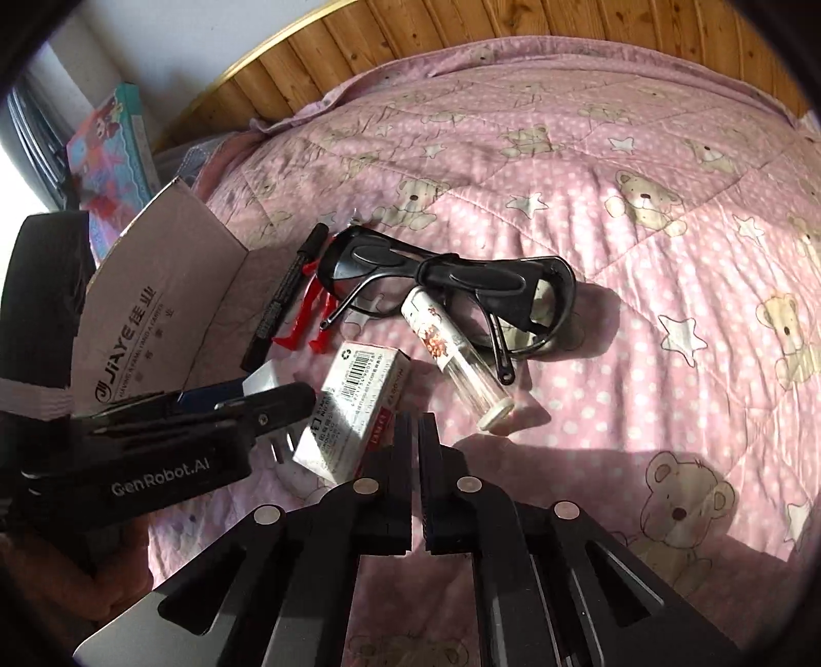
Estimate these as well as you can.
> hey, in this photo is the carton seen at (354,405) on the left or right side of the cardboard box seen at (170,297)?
right
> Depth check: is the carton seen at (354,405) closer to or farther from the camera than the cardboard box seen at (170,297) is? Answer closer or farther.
closer
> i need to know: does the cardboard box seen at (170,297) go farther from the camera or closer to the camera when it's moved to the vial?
closer
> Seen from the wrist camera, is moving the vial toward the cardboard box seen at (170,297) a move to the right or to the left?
left
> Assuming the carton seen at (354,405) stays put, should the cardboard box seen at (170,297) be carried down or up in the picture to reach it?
down
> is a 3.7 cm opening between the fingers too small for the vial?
no
